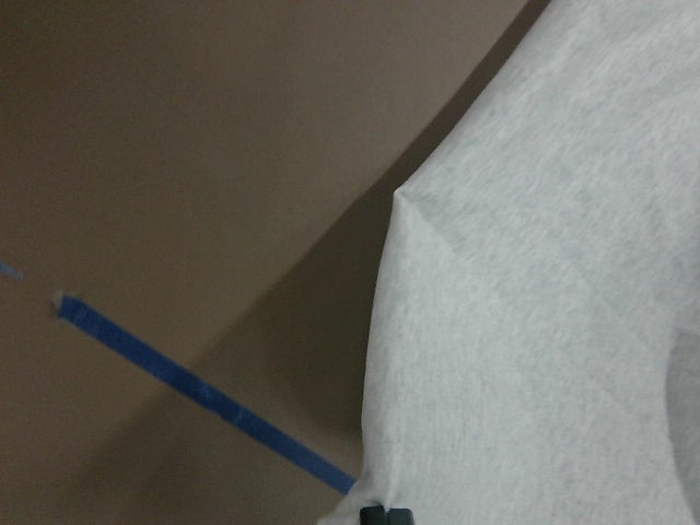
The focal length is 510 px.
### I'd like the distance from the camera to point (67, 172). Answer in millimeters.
202 millimeters

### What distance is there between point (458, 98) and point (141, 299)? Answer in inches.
6.9 inches

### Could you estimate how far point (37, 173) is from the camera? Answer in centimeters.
19.9 centimeters

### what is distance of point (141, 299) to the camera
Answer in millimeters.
219 millimeters

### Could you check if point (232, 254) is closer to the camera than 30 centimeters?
yes

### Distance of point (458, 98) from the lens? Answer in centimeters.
25.0 centimeters

